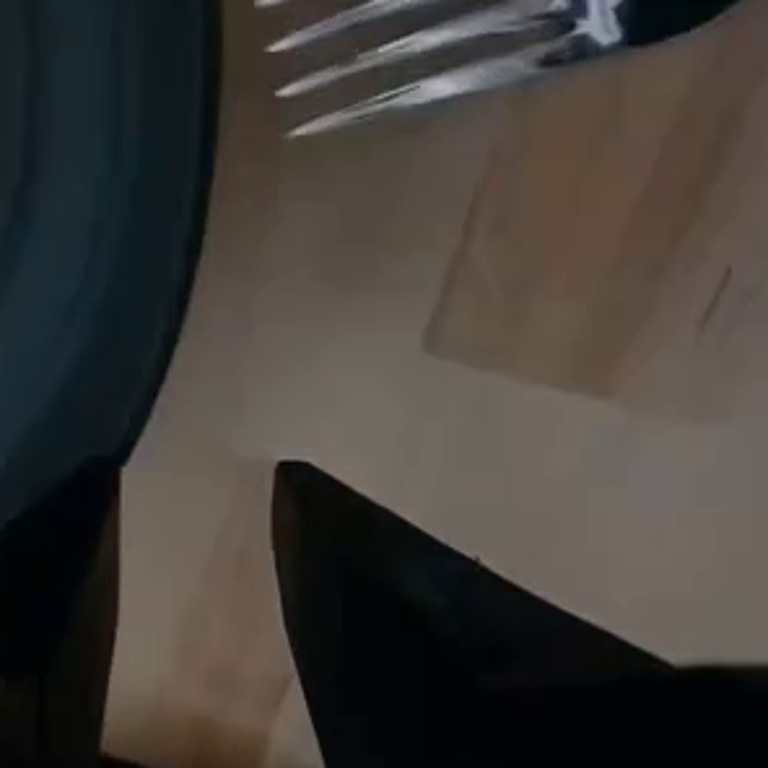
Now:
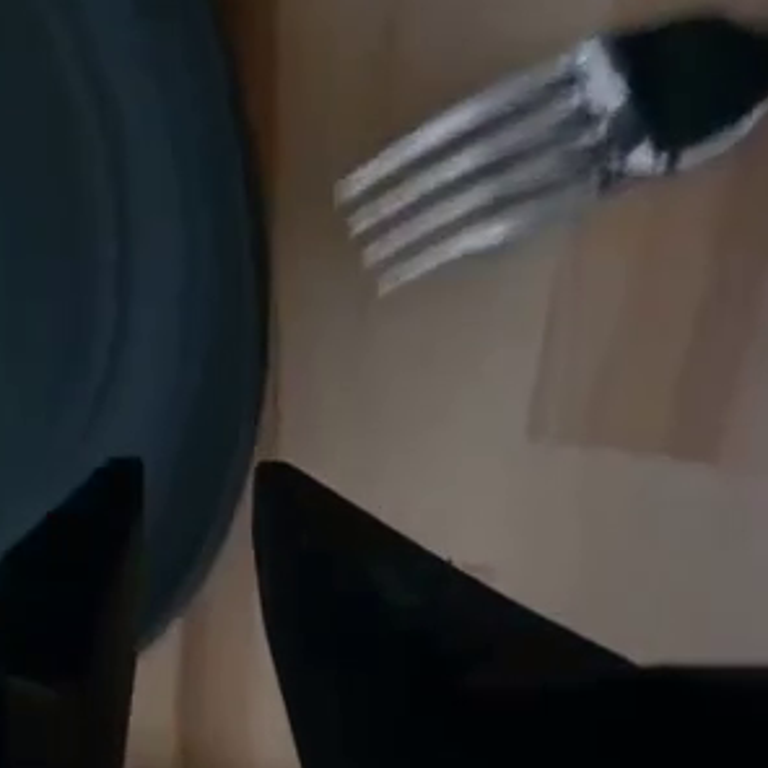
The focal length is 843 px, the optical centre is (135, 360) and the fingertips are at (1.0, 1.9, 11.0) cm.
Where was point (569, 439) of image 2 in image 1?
[463, 357]
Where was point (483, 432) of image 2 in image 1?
[379, 332]
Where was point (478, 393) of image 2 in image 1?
[382, 283]
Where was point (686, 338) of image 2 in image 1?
[612, 249]
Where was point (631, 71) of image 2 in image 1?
out of view
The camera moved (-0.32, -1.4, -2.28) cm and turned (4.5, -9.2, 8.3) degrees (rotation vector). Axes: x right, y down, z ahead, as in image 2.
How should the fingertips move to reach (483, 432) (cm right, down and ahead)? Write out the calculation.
In image 1: (379, 332)
Lens distortion: small
Without the rotation = (379, 332) rotated by (-4.5, 9.2, -8.3) degrees = (531, 351)
Shift in y = 351 - 432 = -81 px
Pixels from centre = 351 - 360 = -9 px
Depth = (focal length * move down - pixels from centre * move ahead) / shift = (843 * (-1.4) - (-9) * (-2.28)) / (-81) = (-1180.2 - 20.52) / (-81) = -1200.72 / (-81) = 14.8 cm
Right of the camera = (x - centre x) * depth / focal length = (483 - 135) * 14.8 / 843 = 6.1 cm
Down from the camera = (y - centre y) * depth / focal length = (432 - 360) * 14.8 / 843 = 1.3 cm
Offset = (right, down, depth) - fingertips = (6.1, 1.3, 14.8) - (1.0, 1.9, 11.0) = (5.1, -0.6, 3.8) cm
Between the fingers? no
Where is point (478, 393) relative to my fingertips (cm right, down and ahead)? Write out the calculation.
In image 1: (382, 283)
Lens distortion: small
Without the rotation = (382, 283) rotated by (-4.5, 9.2, -8.3) degrees = (525, 300)
Shift in y = 300 - 393 = -93 px
Pixels from centre = 300 - 360 = -60 px
Depth = (focal length * move down - pixels from centre * move ahead) / shift = (843 * (-1.4) - (-60) * (-2.28)) / (-93) = (-1180.2 - 136.8) / (-93) = -1317 / (-93) = 14.2 cm
Right of the camera = (x - centre x) * depth / focal length = (478 - 135) * 14.2 / 843 = 5.8 cm
Down from the camera = (y - centre y) * depth / focal length = (393 - 360) * 14.2 / 843 = 0.6 cm
Offset = (right, down, depth) - fingertips = (5.8, 0.6, 14.2) - (1.0, 1.9, 11.0) = (4.8, -1.3, 3.2) cm
Between the fingers? no
